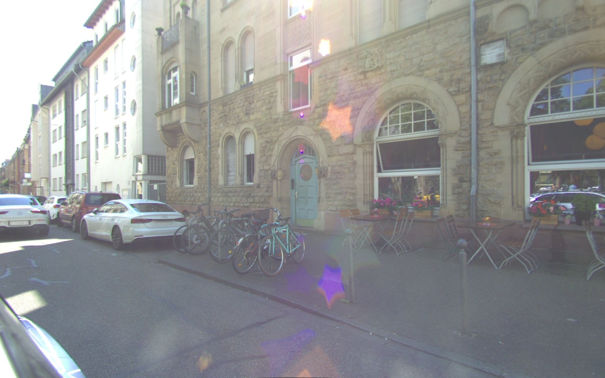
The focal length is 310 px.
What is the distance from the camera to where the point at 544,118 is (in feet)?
20.5

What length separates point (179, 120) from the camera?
14.5m

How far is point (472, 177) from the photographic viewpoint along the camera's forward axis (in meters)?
6.88

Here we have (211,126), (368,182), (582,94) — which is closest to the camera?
(582,94)

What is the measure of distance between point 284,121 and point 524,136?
6866 mm

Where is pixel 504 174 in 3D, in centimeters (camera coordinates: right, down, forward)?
(426, -27, 647)

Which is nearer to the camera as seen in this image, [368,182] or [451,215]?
[451,215]

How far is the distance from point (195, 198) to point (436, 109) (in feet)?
37.1

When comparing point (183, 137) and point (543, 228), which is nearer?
point (543, 228)

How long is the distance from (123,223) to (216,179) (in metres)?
5.45

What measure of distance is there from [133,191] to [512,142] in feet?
67.8

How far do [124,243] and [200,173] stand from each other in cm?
667

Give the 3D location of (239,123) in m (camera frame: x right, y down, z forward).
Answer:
(-2.31, -2.51, 12.53)

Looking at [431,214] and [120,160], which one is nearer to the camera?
[431,214]

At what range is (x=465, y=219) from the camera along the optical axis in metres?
6.96

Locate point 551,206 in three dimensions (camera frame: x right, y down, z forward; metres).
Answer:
(4.93, 0.34, 6.12)

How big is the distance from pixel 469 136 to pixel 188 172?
44.6 ft

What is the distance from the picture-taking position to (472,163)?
269 inches

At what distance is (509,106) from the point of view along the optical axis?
6.38 meters

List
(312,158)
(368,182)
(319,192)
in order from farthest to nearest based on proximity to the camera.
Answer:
(312,158) → (319,192) → (368,182)

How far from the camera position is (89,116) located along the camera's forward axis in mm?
27143

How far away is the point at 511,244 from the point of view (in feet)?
18.5

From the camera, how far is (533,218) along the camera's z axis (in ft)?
21.0
